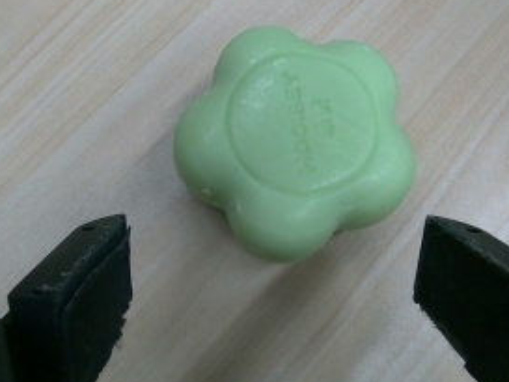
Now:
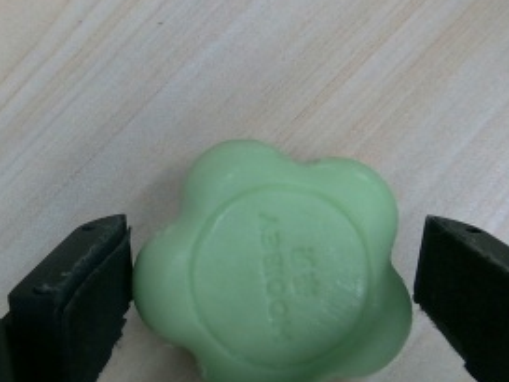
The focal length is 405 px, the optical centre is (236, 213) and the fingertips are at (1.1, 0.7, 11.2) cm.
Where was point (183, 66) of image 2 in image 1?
[210, 3]
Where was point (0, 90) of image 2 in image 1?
[54, 23]
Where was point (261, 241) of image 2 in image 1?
[285, 95]
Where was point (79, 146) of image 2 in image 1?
[119, 67]
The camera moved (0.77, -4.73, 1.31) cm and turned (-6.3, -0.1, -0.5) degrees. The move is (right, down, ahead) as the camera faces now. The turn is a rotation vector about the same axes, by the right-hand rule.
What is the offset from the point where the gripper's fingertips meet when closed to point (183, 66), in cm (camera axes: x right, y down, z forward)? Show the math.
Same point in image 1: (210, 3)
Lens distortion: small
Corrected for the turn = (210, 3) rotated by (6.3, 0.1, 0.5) degrees = (211, -57)
Shift in y = -57 − 66 = -123 px
Pixels from centre = -57 − 213 = -270 px
Depth = (focal length × move down − pixels from centre × move ahead) ÷ shift = (405 × (-4.73) − (-270) × 1.31) ÷ (-123) = (-1915.65 − (-353.7)) ÷ (-123) = -1561.95 ÷ (-123) = 12.7 cm
Right of the camera = (x − centre x) × depth ÷ focal length = (183 − 236) × 12.7 ÷ 405 = -1.7 cm
Down from the camera = (y − centre y) × depth ÷ focal length = (66 − 213) × 12.7 ÷ 405 = -4.6 cm
From the fingertips = (right, down, depth) − fingertips = (-1.7, -4.6, 12.7) − (1.1, 0.7, 11.2) = (-2.8, -5.3, 1.5) cm
If I closed now, would that point be between the fingertips? no
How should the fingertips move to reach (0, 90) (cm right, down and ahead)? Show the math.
Same point in image 1: (54, 23)
Lens distortion: small
Corrected for the turn = (54, 23) rotated by (6.3, 0.1, 0.5) degrees = (46, -36)
Shift in y = -36 − 90 = -126 px
Pixels from centre = -36 − 213 = -249 px
Depth = (focal length × move down − pixels from centre × move ahead) ÷ shift = (405 × (-4.73) − (-249) × 1.31) ÷ (-126) = (-1915.65 − (-326.19)) ÷ (-126) = -1589.46 ÷ (-126) = 12.6 cm
Right of the camera = (x − centre x) × depth ÷ focal length = (0 − 236) × 12.6 ÷ 405 = -7.3 cm
Down from the camera = (y − centre y) × depth ÷ focal length = (90 − 213) × 12.6 ÷ 405 = -3.8 cm
From the fingertips = (right, down, depth) − fingertips = (-7.3, -3.8, 12.6) − (1.1, 0.7, 11.2) = (-8.4, -4.5, 1.4) cm
If I closed now, would that point be between the fingertips? no
